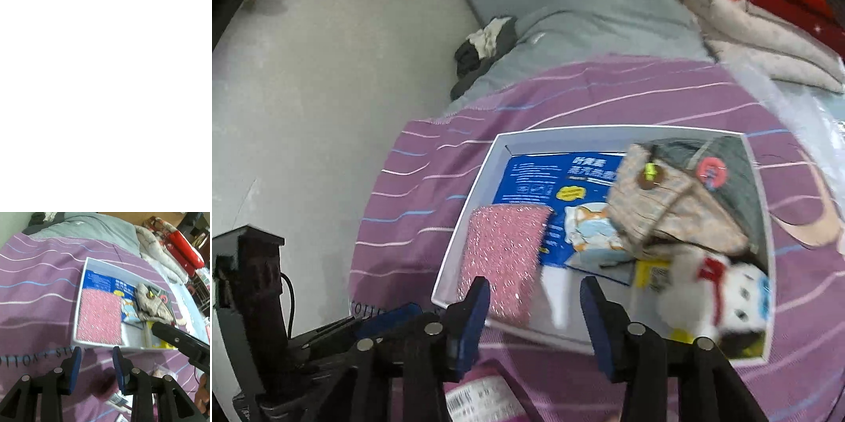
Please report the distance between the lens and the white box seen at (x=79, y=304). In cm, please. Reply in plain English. About 17.7 cm.
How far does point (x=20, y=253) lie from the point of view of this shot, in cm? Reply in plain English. Around 16.9 cm.
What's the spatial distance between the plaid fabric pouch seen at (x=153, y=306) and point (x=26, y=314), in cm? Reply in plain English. ~24.1 cm
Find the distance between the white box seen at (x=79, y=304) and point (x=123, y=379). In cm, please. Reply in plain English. 13.7 cm or so.
